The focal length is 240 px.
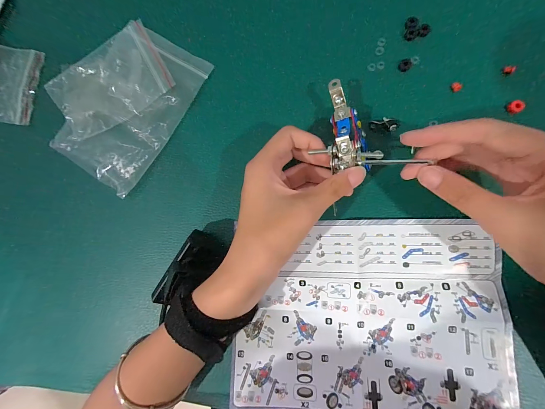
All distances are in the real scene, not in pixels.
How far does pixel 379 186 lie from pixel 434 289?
9.9 cm

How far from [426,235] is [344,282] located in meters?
0.08

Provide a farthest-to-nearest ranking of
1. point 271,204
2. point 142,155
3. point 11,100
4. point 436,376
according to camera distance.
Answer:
1. point 11,100
2. point 142,155
3. point 436,376
4. point 271,204

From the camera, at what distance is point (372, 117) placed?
226mm

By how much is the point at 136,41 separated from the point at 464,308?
40.3cm

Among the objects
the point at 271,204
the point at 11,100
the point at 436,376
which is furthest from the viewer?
the point at 11,100

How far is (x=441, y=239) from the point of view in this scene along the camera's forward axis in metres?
0.21

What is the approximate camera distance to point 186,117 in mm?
256

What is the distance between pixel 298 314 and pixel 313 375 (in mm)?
54

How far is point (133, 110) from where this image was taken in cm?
24.8

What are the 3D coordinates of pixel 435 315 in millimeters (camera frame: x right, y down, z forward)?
(136, 93, 202)

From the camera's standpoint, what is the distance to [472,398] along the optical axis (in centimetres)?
19.3

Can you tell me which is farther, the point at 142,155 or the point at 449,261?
the point at 142,155

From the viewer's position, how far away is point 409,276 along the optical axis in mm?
210

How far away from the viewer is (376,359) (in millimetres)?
211

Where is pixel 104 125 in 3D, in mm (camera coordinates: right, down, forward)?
(-177, -83, 255)

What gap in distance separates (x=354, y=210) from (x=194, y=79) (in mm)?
208

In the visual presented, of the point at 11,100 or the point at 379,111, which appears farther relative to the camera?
the point at 11,100

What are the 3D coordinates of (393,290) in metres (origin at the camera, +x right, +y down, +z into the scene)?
(0.105, 0.075, 0.211)

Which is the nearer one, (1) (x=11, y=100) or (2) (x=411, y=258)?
(2) (x=411, y=258)

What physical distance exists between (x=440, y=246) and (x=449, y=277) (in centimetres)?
2.7

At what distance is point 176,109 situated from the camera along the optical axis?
252mm

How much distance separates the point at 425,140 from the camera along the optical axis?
0.511 ft
